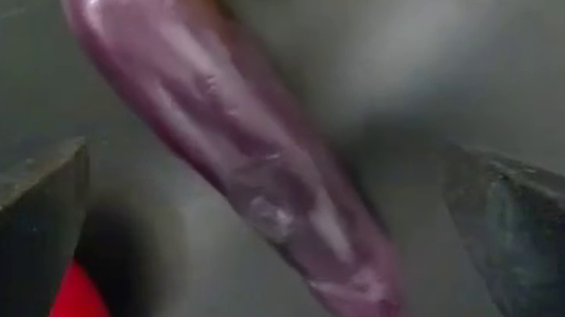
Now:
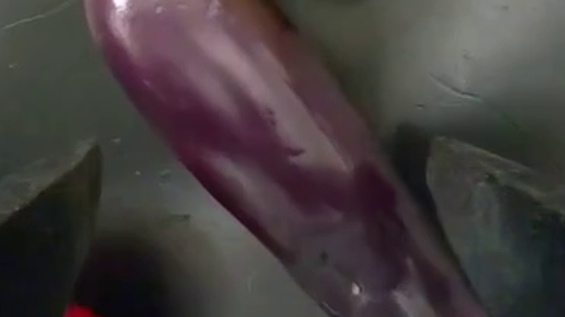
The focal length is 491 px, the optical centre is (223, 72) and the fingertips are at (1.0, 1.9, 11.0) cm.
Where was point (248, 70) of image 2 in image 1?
[201, 52]
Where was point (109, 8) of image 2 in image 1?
[83, 1]
